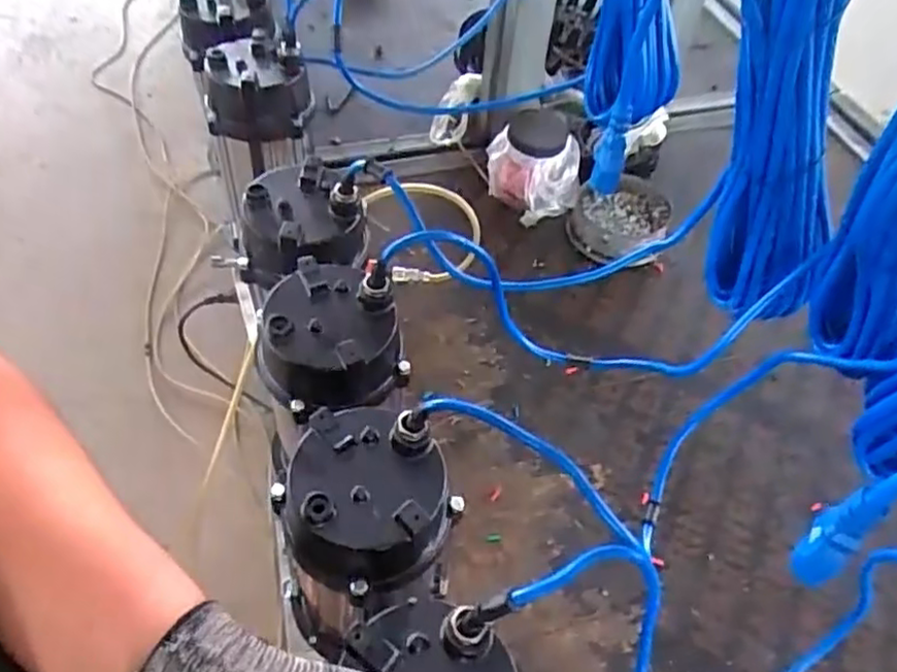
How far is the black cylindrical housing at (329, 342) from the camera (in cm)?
58.4
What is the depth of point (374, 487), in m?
0.458
